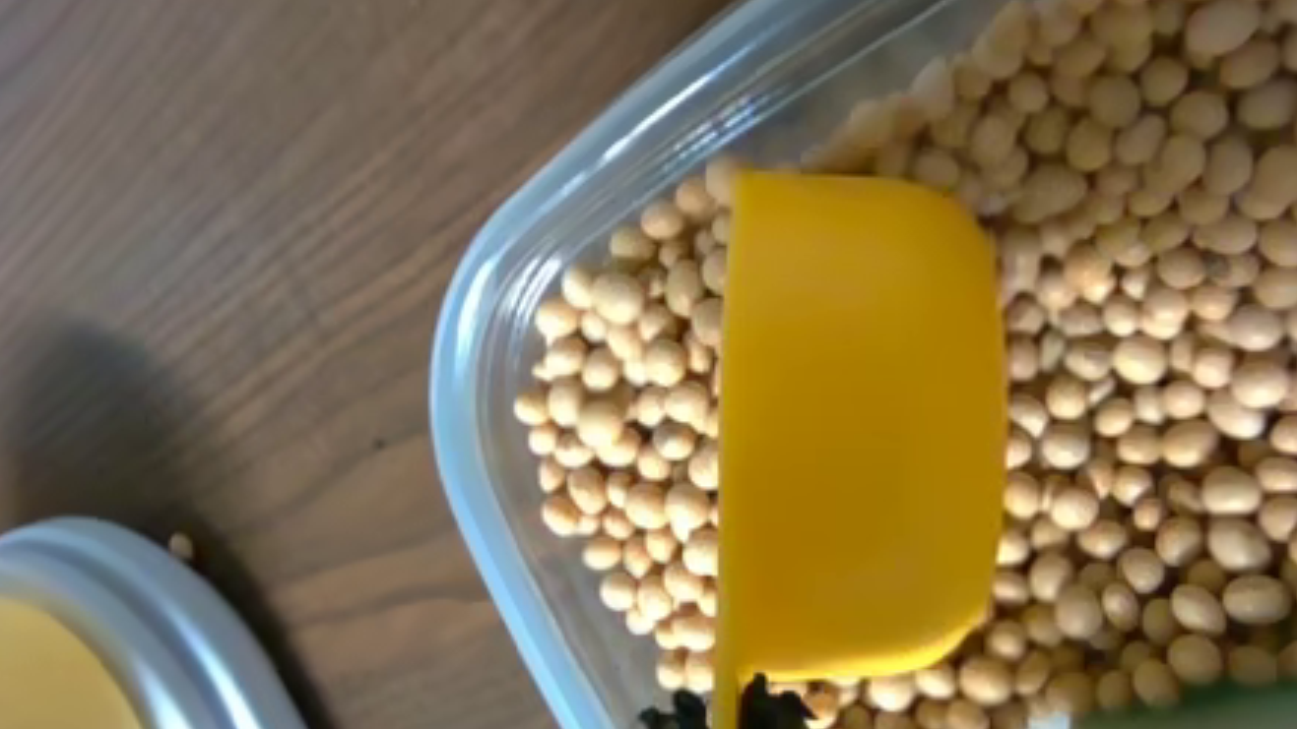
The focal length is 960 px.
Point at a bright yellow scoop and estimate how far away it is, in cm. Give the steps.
Location: (861, 370)
Endpoints: (856, 674), (869, 179)
Apparent size = √((869 - 856)² + (674 - 179)²) = 495 px
Physical size ≈ 5.7 cm
Distance = focal length × physical size / apparent size = 960 × 5.7 / 495 = 11.1 cm
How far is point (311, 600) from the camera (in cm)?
27.4
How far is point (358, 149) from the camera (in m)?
0.228
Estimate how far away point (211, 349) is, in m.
0.266
